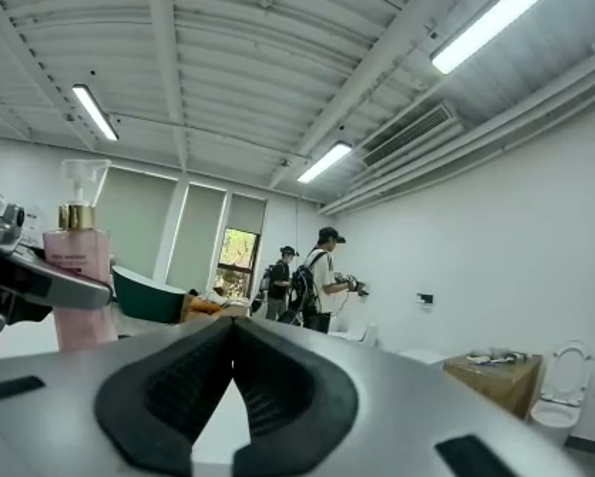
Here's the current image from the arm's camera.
Give me the range from the camera to the surface at x=258, y=114. Give it in meters. Tell me briefly.
About 2.18 m from the camera.
how much further back is the surface at x=404, y=343 compared to the surface at x=328, y=285
Give it in meters. Tell me briefly.
Close to 0.53 m.
Is the surface at x=228, y=302 farther from the camera than the surface at x=191, y=163, or is it the other way around? Answer in a sentence.
That would be the surface at x=191, y=163.
how far apart the surface at x=404, y=343 and the surface at x=326, y=138
Give it in meters. Answer in a sentence.
The distance is about 2.67 m.
